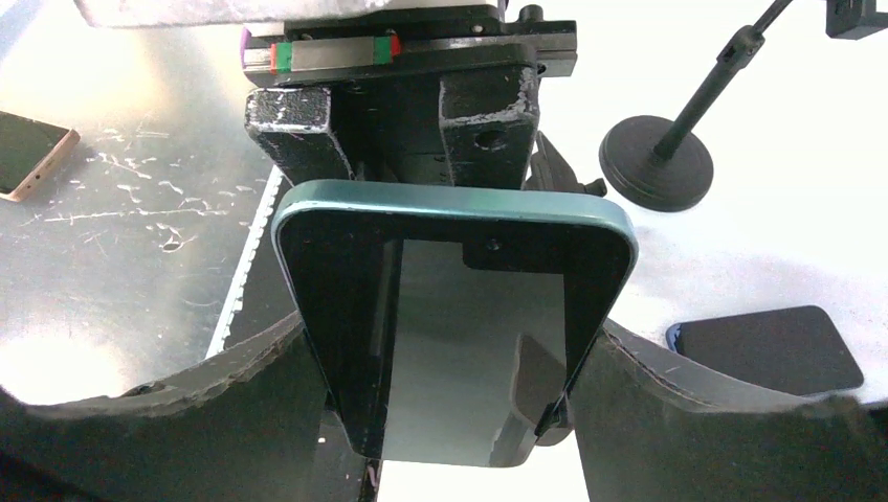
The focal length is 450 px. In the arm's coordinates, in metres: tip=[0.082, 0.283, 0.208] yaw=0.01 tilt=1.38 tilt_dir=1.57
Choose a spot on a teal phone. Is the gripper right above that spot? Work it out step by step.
Teal phone: at (439, 272)
Where the gripper would land: (429, 409)
Gap right in the image ≈ -0.005 m, ignoring height (the point only appears right of the landing spot because of the viewpoint)
Gap up in the image ≈ -0.016 m, ignoring height (the point only appears above the landing spot because of the viewpoint)
Image right, in the arm's axes = (cos(yaw), sin(yaw)) = (cos(0.01), sin(0.01)) = (1.000, 0.010)
Image up, in the arm's axes = (-sin(yaw), cos(yaw)) = (-0.010, 1.000)
Move = gap right * image right + gap up * image up = -0.005 * (1.000, 0.010) + (-0.016) * (-0.010, 1.000) = (-0.005, -0.016) m
Target = tip + move = (0.082, 0.283) + (-0.005, -0.016) = (0.077, 0.267) m
Length of the move = sqrt((-0.005)^2 + (-0.016)^2) = 0.017 m
Lined up (within 0.02 m)? 0.017 < 0.02, so yes
